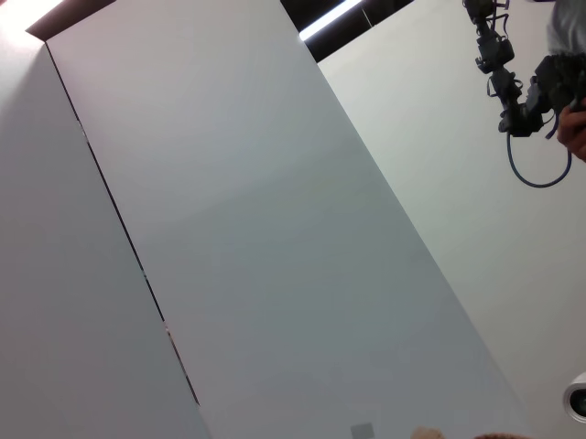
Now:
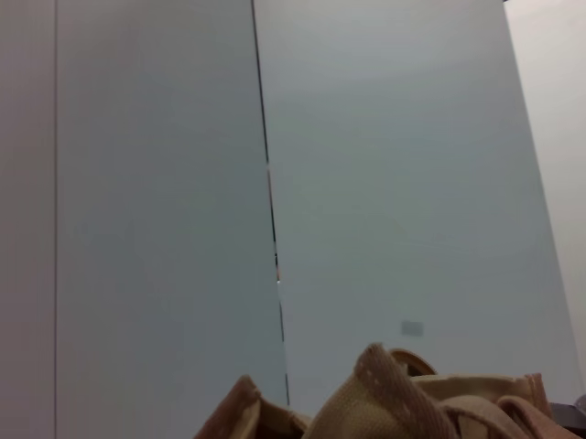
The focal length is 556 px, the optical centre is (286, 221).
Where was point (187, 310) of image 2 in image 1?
out of view
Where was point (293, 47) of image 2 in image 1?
[146, 181]
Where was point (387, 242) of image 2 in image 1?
[307, 348]
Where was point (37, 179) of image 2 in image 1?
out of view
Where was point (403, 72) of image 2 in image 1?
[264, 179]
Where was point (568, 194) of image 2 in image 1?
[425, 224]
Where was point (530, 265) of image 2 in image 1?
[446, 327]
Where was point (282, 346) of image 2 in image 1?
out of view
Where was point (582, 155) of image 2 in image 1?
[424, 186]
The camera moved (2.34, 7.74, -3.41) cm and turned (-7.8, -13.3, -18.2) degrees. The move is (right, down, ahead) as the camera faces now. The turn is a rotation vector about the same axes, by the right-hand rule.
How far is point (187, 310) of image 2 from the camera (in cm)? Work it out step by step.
In image 1: out of view, so can't triangulate
Depth ≈ 74.3 cm
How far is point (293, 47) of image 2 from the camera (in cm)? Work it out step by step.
In image 1: (146, 181)
Lens distortion: small
Corrected for the turn = (146, 181) rotated by (7.8, 13.3, 18.2) degrees = (306, 85)
Parallax in y = 85 − 47 = 38 px
Pixels from centre = 85 − 221 = -136 px
Depth = (focal length × move down − pixels from centre × move ahead) ÷ parallax = (556 × 7.74 − (-136) × (-3.41)) ÷ 38 = (4303.44 − 463.76) ÷ 38 = 3839.68 ÷ 38 = 101.0 cm
